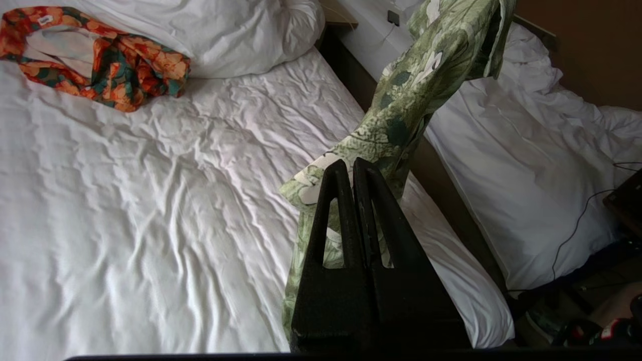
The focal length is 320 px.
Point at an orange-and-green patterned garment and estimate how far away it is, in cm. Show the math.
Pixel: (108, 65)
Edges: (79, 95), (103, 23)
Size in pixels = √((103 - 79)² + (95 - 23)²) = 76 px
Real size ≈ 20.5 cm
Depth = focal length · real size / size in pixels = 320 · 20.5 / 76 = 86.3 cm
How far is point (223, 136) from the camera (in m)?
0.908
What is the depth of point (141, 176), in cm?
75.2
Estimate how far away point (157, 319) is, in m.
0.584
